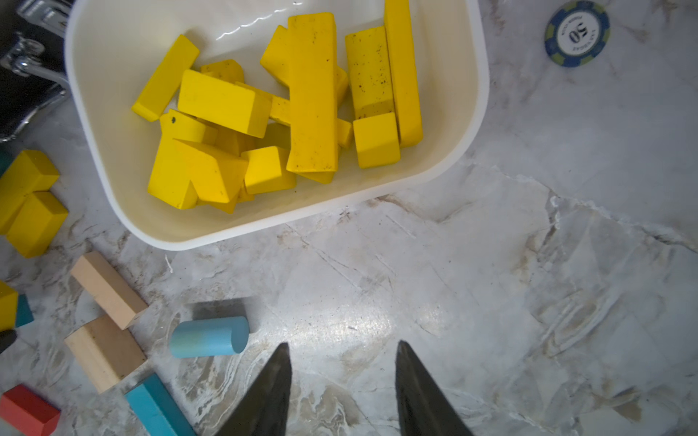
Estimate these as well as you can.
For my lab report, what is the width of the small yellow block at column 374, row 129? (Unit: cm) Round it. 3cm
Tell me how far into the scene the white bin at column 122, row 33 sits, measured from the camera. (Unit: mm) 168mm
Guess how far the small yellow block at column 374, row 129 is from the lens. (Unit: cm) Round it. 17cm
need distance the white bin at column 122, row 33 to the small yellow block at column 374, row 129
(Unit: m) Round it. 0.18m
